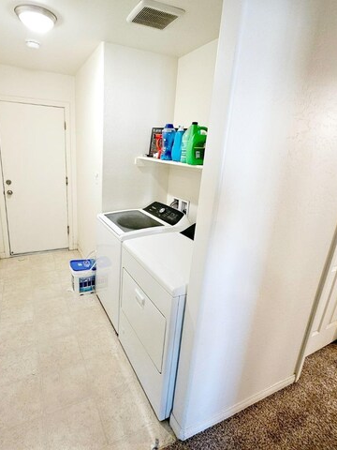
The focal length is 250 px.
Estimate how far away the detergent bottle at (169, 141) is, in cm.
204.7
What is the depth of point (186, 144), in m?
1.772
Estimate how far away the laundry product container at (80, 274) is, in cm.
260.7
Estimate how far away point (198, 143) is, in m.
1.692
